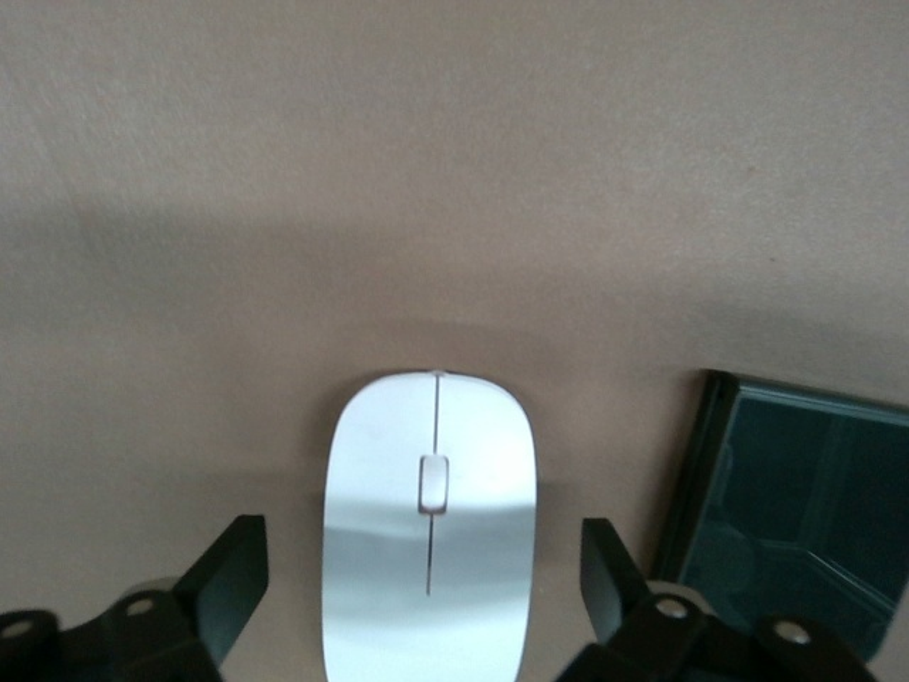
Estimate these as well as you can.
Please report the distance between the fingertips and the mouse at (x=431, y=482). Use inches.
1.5 in.
